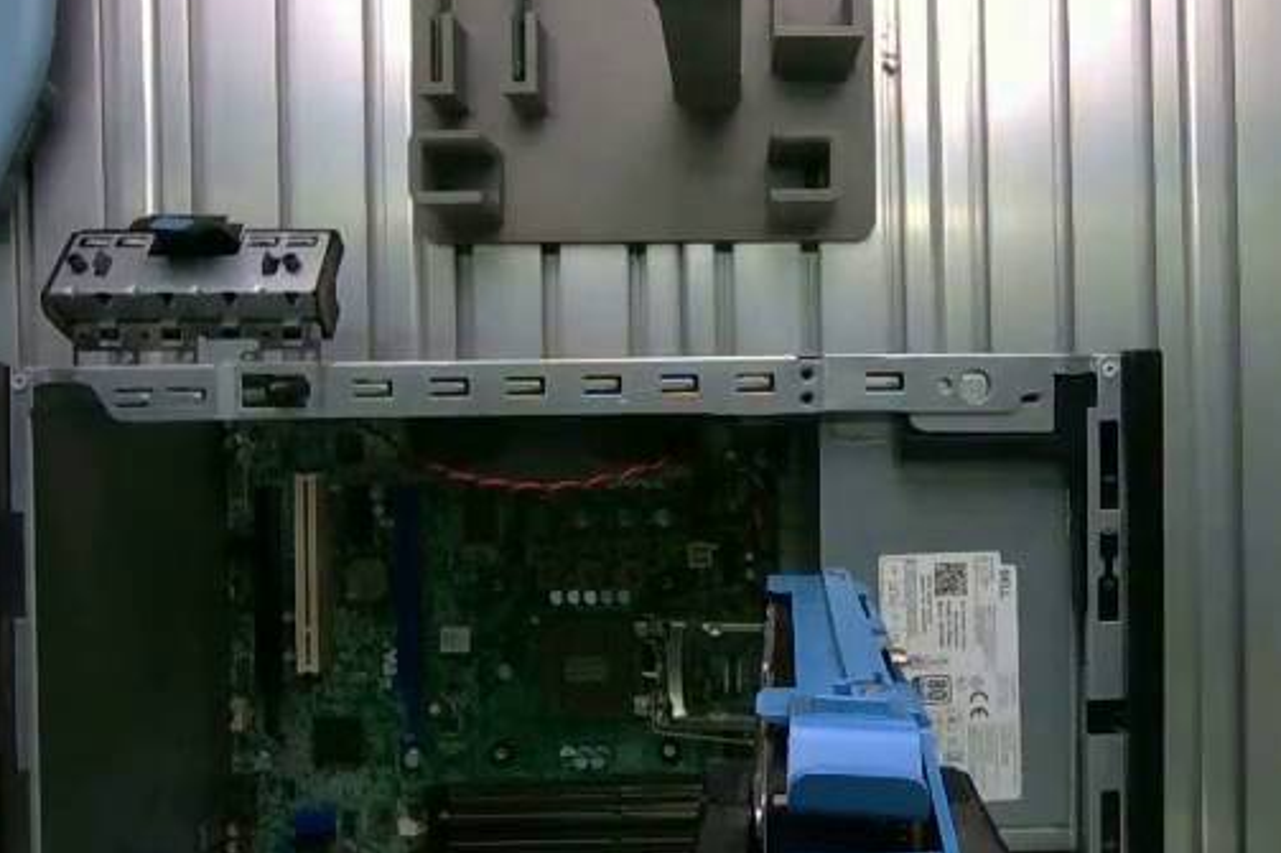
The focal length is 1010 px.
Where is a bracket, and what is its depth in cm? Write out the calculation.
Position in the image: (194, 281)
Edges: (44, 289), (337, 289)
Apparent size = 337 − 44 = 293 px
Real size ≈ 9.3 cm
Distance from the camera = focal length × real size ÷ apparent size = 1010 × 9.3 ÷ 293 = 32.1 cm
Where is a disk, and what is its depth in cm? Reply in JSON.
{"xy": [851, 767], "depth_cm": 12.5}
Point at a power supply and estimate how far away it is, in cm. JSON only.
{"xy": [966, 663], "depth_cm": 31.0}
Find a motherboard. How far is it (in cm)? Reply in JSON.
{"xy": [480, 637], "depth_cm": 44.4}
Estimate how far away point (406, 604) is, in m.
0.440
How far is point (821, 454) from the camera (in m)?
0.309
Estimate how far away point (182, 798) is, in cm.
40.4
